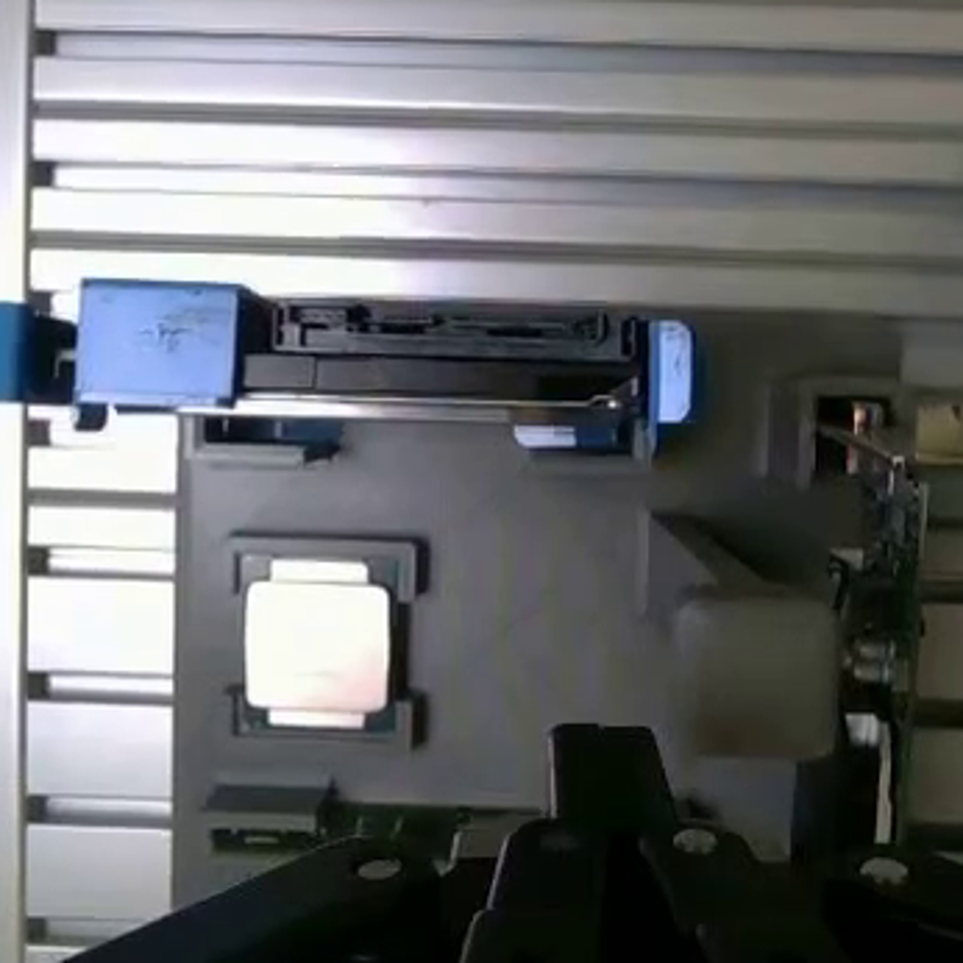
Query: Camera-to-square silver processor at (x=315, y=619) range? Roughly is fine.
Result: 13 inches
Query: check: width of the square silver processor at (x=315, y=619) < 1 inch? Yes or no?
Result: No
